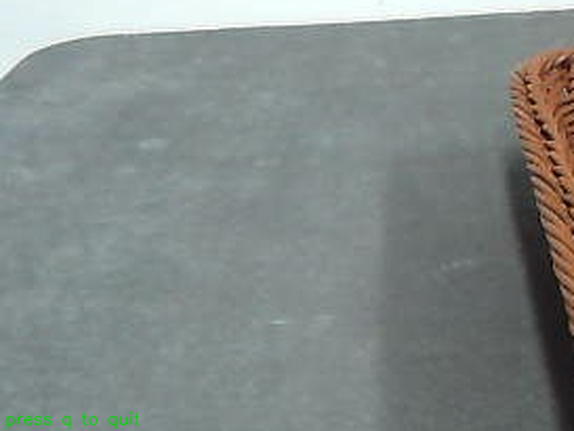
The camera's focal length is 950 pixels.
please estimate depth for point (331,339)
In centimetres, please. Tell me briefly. About 36.0 cm.
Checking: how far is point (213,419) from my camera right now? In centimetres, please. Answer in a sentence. It's 32.5 cm away.
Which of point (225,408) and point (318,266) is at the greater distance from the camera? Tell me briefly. Probably point (318,266).
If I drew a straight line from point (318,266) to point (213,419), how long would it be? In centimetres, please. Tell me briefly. Just about 10.5 cm.
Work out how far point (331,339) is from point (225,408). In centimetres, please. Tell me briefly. Around 5.3 cm, point to point.
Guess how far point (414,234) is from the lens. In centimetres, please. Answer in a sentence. It's about 42.6 cm away.
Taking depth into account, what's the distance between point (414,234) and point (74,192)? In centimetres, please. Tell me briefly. Estimated: 18.1 cm.
